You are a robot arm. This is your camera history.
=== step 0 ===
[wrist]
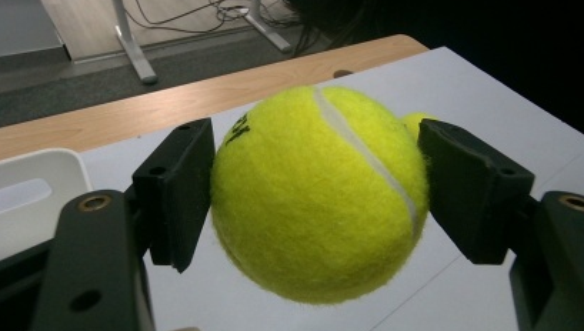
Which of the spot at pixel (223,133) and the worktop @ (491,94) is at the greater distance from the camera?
the worktop @ (491,94)
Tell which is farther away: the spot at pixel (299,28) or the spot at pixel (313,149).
the spot at pixel (299,28)
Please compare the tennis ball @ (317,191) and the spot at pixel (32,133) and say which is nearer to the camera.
the tennis ball @ (317,191)
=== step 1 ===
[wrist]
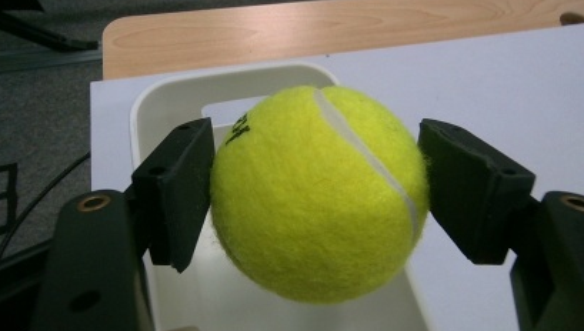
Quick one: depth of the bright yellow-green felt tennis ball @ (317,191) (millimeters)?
66 millimeters
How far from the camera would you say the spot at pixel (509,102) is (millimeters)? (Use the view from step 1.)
290 millimeters
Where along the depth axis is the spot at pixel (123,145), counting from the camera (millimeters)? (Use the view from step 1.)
235 millimeters
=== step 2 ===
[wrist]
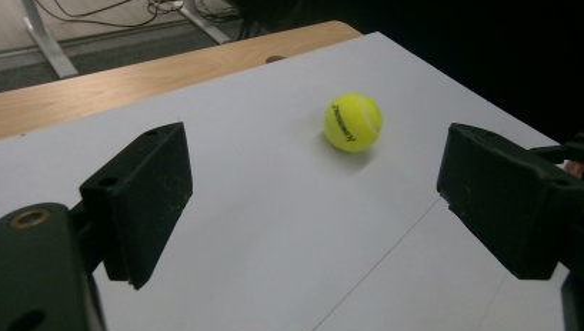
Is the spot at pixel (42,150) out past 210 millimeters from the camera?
yep
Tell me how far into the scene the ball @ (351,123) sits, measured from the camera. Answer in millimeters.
326 millimeters
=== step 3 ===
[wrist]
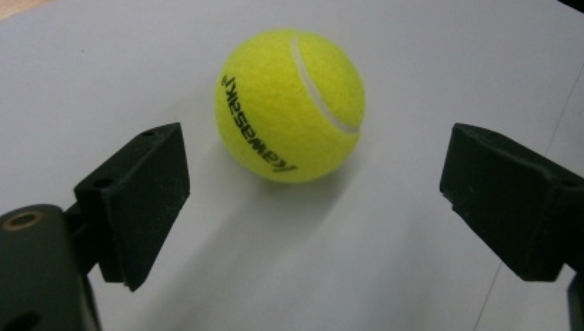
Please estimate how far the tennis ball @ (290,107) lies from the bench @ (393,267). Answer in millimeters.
90 millimeters
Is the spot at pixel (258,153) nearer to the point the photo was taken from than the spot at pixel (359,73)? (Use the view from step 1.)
yep
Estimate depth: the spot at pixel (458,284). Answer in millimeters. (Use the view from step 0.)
293 millimeters
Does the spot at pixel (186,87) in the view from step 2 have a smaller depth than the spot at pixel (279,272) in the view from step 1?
nope
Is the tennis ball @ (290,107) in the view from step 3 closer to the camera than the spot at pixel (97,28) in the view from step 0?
yep
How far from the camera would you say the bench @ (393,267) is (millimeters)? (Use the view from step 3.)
144 millimeters
